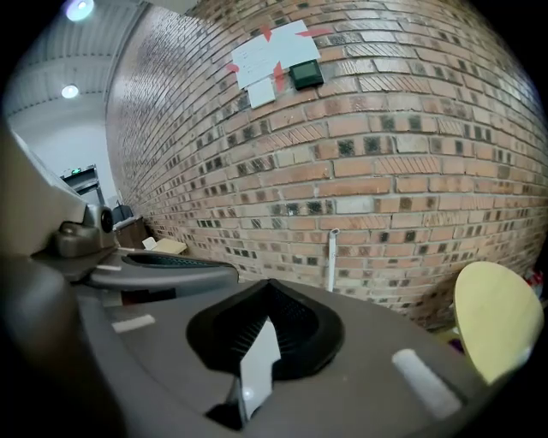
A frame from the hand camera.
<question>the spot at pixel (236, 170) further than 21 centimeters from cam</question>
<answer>yes</answer>
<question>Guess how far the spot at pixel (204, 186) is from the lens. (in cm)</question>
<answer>The spot at pixel (204, 186) sits about 61.1 centimeters away.</answer>
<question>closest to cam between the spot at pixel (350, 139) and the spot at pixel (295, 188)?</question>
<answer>The spot at pixel (350, 139), by the look of it.</answer>
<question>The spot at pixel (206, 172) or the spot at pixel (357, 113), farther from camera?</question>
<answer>The spot at pixel (206, 172) sits farther back.</answer>
